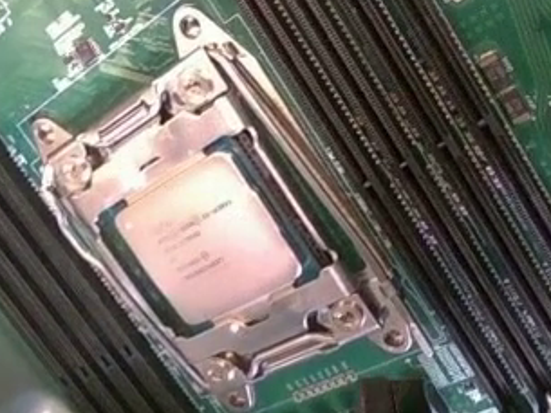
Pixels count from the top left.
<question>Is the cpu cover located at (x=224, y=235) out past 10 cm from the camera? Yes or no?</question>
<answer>Yes.</answer>
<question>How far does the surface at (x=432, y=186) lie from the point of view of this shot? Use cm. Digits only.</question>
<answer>16.1</answer>
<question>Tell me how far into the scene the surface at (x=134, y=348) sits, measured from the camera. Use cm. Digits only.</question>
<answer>21.6</answer>
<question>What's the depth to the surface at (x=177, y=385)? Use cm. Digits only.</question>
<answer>22.2</answer>
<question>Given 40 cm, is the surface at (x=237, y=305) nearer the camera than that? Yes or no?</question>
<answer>Yes.</answer>
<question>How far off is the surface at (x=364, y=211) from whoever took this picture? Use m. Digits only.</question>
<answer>0.174</answer>
